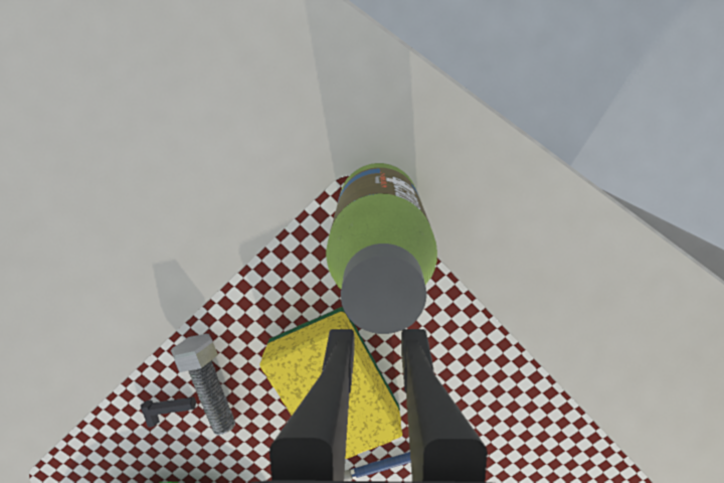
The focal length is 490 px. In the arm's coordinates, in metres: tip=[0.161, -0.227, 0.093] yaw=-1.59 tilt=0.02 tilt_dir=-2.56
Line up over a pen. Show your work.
Pen: pixel (377, 466)
Where the gripper would land: (377, 316)
Gap right in the picture ≈ 0.002 m
Gap up in the picture ≈ -0.188 m
Picture right, in the arm's axes = (cos(yaw), sin(yaw)) = (cos(-1.59), sin(-1.59)) = (-0.019, -1.000)
Picture up, in the arm's axes = (-sin(yaw), cos(yaw)) = (1.000, -0.019)
Move = gap right × picture right + gap up × picture up = 0.002 × (-0.019, -1.000) + (-0.188) × (1.000, -0.019) = (-0.188, 0.002) m
New position = tip + move = (0.161, -0.227) + (-0.188, 0.002) = (-0.027, -0.225) m
Length of the move = √((-0.188)² + 0.002²) = 0.188 m
Lined up before moving (within 0.02 m)? 0.188 ≥ 0.02, so no
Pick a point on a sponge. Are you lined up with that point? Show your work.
Sponge: pixel (303, 366)
Where the gripper would land: (377, 316)
Gap right in the picture ≈ -0.044 m
Gap up in the picture ≈ -0.087 m
Picture right, in the arm's axes = (cos(yaw), sin(yaw)) = (cos(-1.59), sin(-1.59)) = (-0.019, -1.000)
Picture up, in the arm's axes = (-sin(yaw), cos(yaw)) = (1.000, -0.019)
Move = gap right × picture right + gap up × picture up = -0.044 × (-0.019, -1.000) + (-0.087) × (1.000, -0.019) = (-0.086, 0.046) m
New position = tip + move = (0.161, -0.227) + (-0.086, 0.046) = (0.075, -0.181) m
Length of the move = √((-0.086)² + 0.046²) = 0.098 m
Lined up (within 0.02 m)? 0.098 ≥ 0.02, so no
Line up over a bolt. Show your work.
Bolt: pixel (205, 379)
Where the gripper would land: (377, 316)
Gap right in the picture ≈ -0.110 m
Gap up in the picture ≈ -0.106 m
Picture right, in the arm's axes = (cos(yaw), sin(yaw)) = (cos(-1.59), sin(-1.59)) = (-0.019, -1.000)
Picture up, in the arm's axes = (-sin(yaw), cos(yaw)) = (1.000, -0.019)
Move = gap right × picture right + gap up × picture up = -0.110 × (-0.019, -1.000) + (-0.106) × (1.000, -0.019) = (-0.104, 0.112) m
New position = tip + move = (0.161, -0.227) + (-0.104, 0.112) = (0.057, -0.115) m
Length of the move = √((-0.104)² + 0.112²) = 0.153 m
Lined up before moving (within 0.02 m)? 0.153 ≥ 0.02, so no
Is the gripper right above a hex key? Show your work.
Hex key: pixel (165, 408)
Where the gripper would land: (377, 316)
Gap right in the picture ≈ -0.144 m
Gap up in the picture ≈ -0.135 m
Picture right, in the arm's axes = (cos(yaw), sin(yaw)) = (cos(-1.59), sin(-1.59)) = (-0.019, -1.000)
Picture up, in the arm's axes = (-sin(yaw), cos(yaw)) = (1.000, -0.019)
Move = gap right × picture right + gap up × picture up = -0.144 × (-0.019, -1.000) + (-0.135) × (1.000, -0.019) = (-0.132, 0.147) m
New position = tip + move = (0.161, -0.227) + (-0.132, 0.147) = (0.029, -0.080) m
Length of the move = √((-0.132)² + 0.147²) = 0.198 m
Lined up (within 0.02 m)? 0.198 ≥ 0.02, so no
